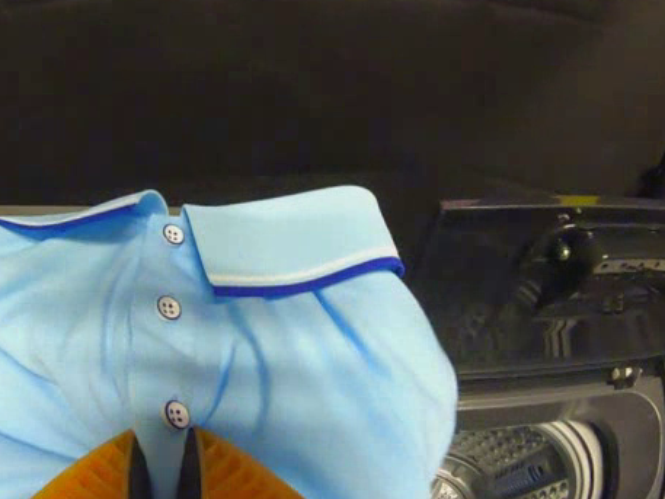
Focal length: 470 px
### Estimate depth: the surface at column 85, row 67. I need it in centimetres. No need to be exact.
56 centimetres

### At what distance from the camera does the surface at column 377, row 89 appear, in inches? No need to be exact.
27 inches

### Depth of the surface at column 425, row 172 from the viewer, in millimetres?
824 millimetres

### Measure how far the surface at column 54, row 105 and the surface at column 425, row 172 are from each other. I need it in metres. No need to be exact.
0.64 metres

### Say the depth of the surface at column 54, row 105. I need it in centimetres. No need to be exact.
59 centimetres

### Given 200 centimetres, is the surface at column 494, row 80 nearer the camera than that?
Yes

